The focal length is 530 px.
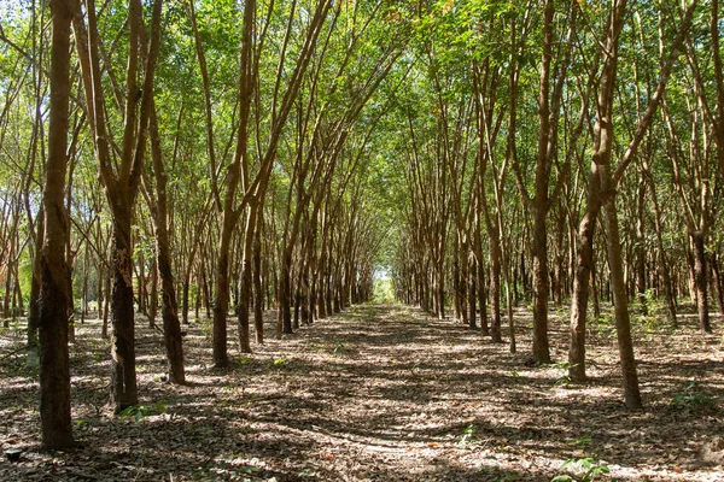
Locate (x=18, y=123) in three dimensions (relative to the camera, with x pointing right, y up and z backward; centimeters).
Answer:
(-1078, 369, -1667)

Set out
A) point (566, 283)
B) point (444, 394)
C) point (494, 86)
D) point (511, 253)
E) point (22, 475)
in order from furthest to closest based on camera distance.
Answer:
point (566, 283)
point (511, 253)
point (494, 86)
point (444, 394)
point (22, 475)

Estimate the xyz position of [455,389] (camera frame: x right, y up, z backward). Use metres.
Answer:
(1.37, -2.19, -7.80)

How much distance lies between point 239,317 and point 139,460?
606 cm

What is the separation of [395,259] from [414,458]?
64.5 m

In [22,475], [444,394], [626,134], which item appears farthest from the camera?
[626,134]

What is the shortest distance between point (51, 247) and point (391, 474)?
3.47 meters

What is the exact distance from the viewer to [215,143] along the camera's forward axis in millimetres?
18141

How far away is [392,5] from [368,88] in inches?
156

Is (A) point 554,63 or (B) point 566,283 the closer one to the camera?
(A) point 554,63

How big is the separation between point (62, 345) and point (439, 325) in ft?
46.9

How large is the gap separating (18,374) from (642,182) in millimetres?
14781

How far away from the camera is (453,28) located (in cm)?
729

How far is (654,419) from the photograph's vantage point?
5.65m

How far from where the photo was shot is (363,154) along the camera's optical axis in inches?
958

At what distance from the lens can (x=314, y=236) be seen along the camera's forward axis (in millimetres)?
19703

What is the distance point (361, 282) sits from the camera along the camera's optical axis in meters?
49.6

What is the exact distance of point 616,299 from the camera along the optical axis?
231 inches

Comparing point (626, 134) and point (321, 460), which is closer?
point (321, 460)

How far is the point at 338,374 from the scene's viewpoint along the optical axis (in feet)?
30.0

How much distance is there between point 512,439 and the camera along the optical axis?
5.36 metres

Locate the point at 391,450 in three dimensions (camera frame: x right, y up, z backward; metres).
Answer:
(0.29, -2.08, -5.28)

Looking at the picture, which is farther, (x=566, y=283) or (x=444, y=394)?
(x=566, y=283)
